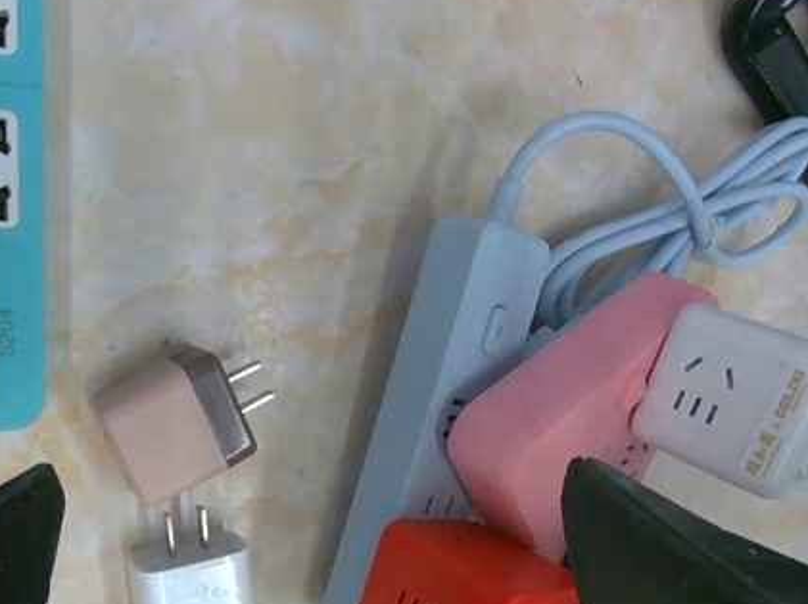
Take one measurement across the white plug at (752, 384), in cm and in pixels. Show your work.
Real span ~ 5.5 cm
Edges: (712, 472), (777, 331)
Apparent span = sqrt((777 - 712)**2 + (472 - 331)**2) = 155 px
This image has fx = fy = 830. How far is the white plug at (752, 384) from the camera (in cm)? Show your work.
Distance = focal length * real span / apparent span = 830 * 5.5 / 155 = 29.5 cm
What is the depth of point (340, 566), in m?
0.33
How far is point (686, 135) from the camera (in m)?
0.40
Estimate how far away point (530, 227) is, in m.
0.37
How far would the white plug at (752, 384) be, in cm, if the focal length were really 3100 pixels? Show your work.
Distance = focal length * real span / apparent span = 3100 * 5.5 / 155 = 110.0 cm
